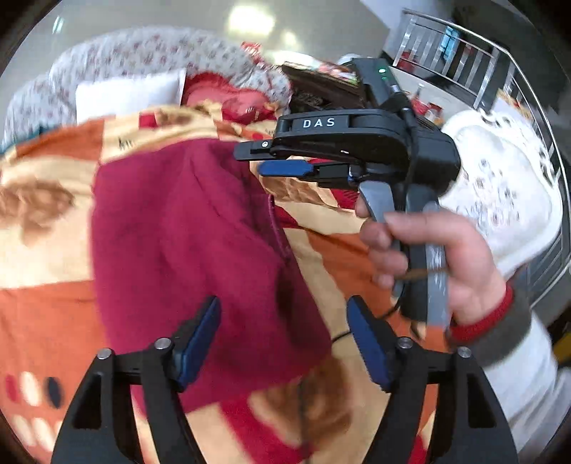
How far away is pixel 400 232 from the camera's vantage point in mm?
123

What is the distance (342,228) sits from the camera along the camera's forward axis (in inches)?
13.82

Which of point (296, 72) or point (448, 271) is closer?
point (448, 271)

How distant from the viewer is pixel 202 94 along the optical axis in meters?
0.64

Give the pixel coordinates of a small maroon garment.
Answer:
[185, 250]

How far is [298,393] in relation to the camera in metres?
0.17

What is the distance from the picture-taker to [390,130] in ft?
0.33

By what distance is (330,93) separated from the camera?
0.93m

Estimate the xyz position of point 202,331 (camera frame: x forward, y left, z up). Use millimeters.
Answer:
(86, 36, -40)

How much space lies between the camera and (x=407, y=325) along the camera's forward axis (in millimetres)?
262

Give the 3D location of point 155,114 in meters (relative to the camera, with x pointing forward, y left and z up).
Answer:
(0.351, 0.273, 0.268)

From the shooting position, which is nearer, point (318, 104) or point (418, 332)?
point (418, 332)

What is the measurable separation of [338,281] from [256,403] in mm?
180

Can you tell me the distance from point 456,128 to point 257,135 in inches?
23.37

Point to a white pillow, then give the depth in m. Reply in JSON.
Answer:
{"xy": [128, 92], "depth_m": 0.441}

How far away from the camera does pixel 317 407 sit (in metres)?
0.16

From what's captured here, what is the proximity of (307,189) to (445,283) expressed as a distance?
400mm

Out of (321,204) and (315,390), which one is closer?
(315,390)

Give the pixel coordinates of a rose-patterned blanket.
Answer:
[46,228]

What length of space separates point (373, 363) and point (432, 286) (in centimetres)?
8.0

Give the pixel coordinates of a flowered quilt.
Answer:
(150, 53)
